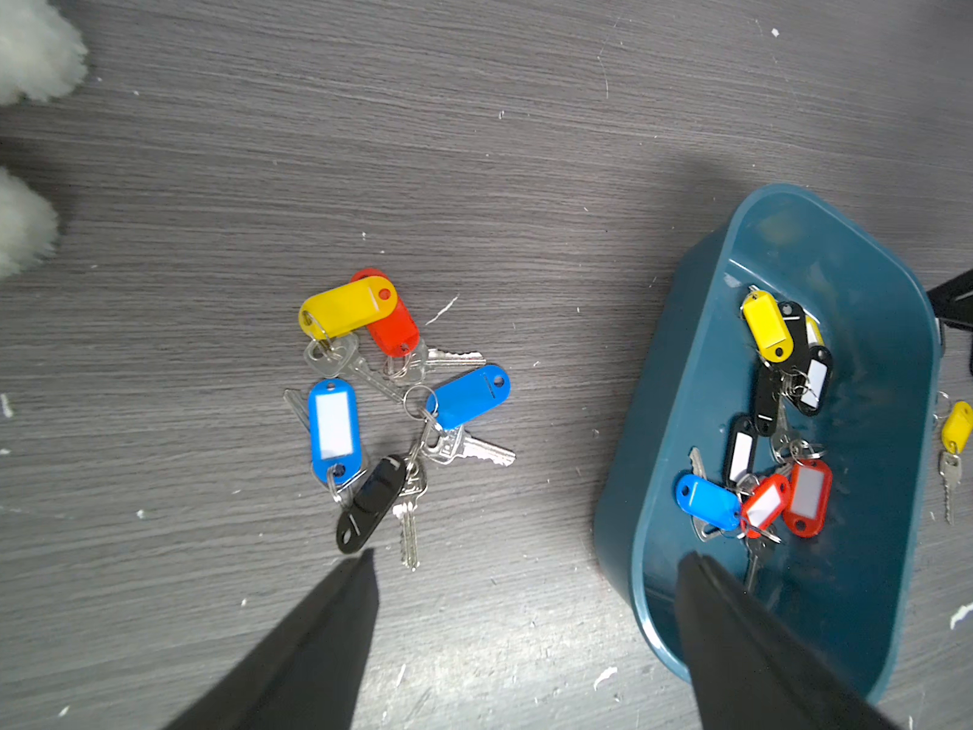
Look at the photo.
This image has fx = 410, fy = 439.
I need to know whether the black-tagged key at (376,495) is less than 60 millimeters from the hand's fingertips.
no
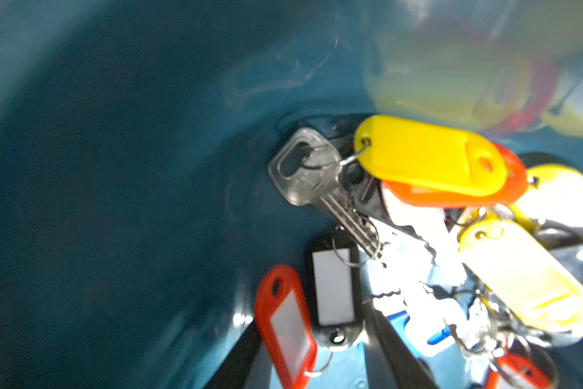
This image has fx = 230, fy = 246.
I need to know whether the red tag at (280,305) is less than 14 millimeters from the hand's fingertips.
no
